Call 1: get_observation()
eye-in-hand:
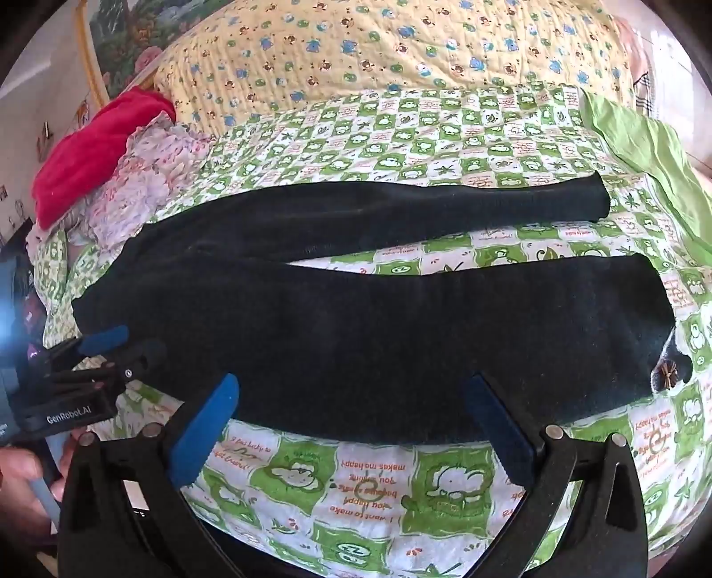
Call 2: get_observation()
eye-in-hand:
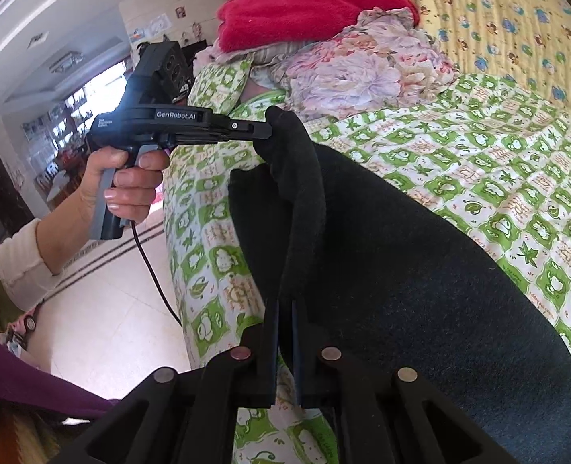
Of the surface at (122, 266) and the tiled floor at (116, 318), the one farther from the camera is the surface at (122, 266).
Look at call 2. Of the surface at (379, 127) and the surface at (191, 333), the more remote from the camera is the surface at (379, 127).
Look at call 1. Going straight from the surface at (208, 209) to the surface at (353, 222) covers 27.1 centimeters.
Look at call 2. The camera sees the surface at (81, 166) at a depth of 305.5 centimeters.
